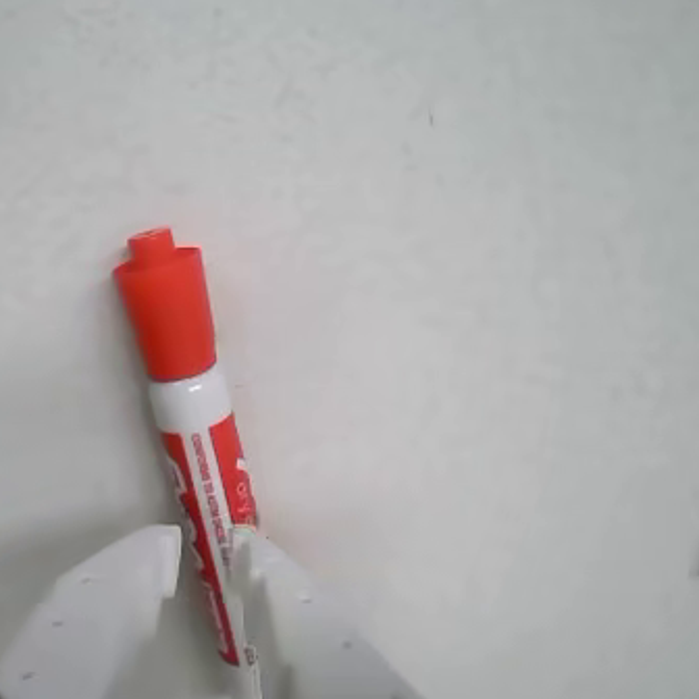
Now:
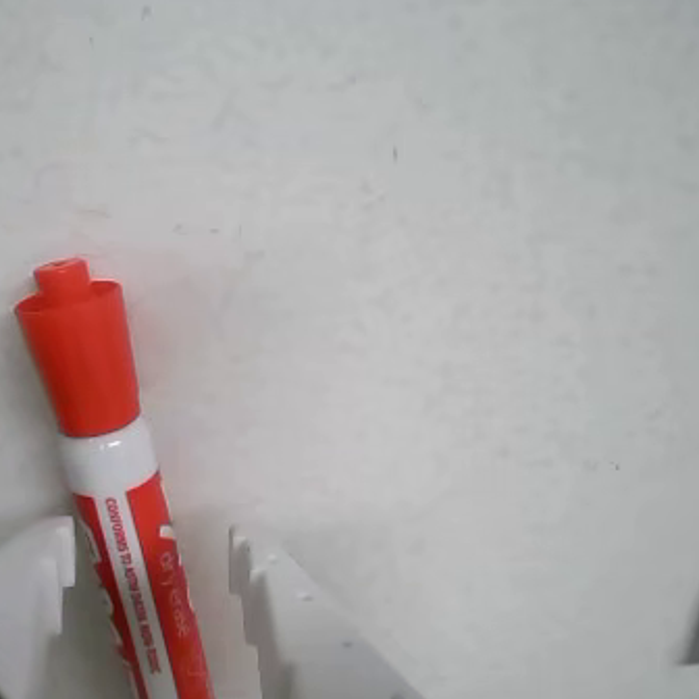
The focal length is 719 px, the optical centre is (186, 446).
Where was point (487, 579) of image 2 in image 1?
[523, 502]
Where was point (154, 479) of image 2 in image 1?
[230, 419]
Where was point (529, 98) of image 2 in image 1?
[543, 71]
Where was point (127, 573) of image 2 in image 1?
[210, 500]
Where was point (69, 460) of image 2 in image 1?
[158, 402]
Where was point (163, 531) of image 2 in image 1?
[238, 464]
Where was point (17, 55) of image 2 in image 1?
[111, 56]
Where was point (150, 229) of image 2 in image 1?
[223, 200]
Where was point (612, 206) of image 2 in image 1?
[619, 161]
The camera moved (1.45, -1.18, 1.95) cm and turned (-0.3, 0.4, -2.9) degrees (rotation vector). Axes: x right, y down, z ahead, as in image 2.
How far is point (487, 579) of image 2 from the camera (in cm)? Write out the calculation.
Match in image 1: (523, 502)
Lens distortion: small
With the camera's turn undone = (523, 502) rotated by (0.3, -0.4, 2.9) degrees = (514, 515)
Parallax in y = 515 - 579 = -64 px
Pixels from centre = 515 - 446 = 69 px
Depth = (focal length · move down - pixels from centre · move ahead) / parallax = (719 · (-1.18) - 69 · 1.95) / (-64) = (-848.42 - 134.55) / (-64) = -982.97 / (-64) = 15.4 cm
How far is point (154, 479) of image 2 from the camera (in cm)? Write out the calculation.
Match in image 1: (230, 419)
Lens distortion: small
With the camera's turn undone = (230, 419) rotated by (0.3, -0.4, 2.9) degrees = (226, 417)
Parallax in x = 226 - 154 = 72 px
Pixels from centre = 226 - 186 = 40 px
Depth = (focal length · move right - pixels from centre · move ahead) / parallax = (719 · 1.45 - 40 · 1.95) / 72 = (1042.55 - 78) / 72 = 964.55 / 72 = 13.4 cm
